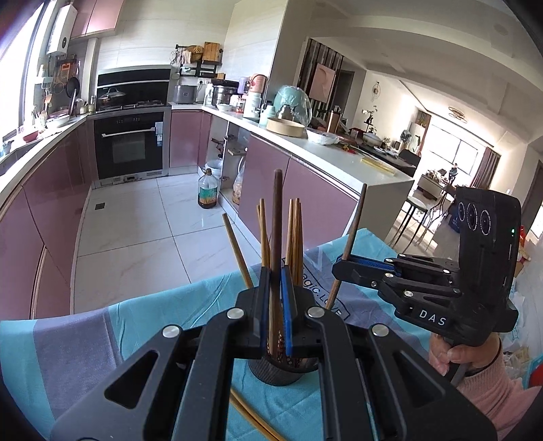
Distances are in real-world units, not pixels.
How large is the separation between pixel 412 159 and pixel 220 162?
265.7 cm

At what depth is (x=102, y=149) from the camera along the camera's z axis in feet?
4.723

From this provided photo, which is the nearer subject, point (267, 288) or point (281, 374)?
point (267, 288)

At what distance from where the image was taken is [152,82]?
1.650 meters

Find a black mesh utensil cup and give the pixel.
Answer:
(277, 371)

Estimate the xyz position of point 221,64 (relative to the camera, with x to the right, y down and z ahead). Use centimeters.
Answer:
(-64.5, -192.7, 203.6)

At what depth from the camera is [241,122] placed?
4.083 ft

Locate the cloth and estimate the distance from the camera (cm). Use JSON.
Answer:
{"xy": [136, 319], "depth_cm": 22.8}

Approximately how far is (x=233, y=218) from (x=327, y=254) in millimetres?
1309

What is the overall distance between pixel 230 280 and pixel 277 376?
18.1 centimetres

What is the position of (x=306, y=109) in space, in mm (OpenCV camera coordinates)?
(264, -868, 1489)

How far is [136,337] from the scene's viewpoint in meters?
0.209

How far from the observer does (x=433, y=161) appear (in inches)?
173.30

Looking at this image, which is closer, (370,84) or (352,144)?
(352,144)

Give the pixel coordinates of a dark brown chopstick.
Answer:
(277, 237)

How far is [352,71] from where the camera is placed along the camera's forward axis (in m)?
3.297

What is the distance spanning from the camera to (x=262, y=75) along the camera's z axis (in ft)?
4.474

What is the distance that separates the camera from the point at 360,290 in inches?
14.93

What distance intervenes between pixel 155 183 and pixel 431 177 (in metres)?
5.085
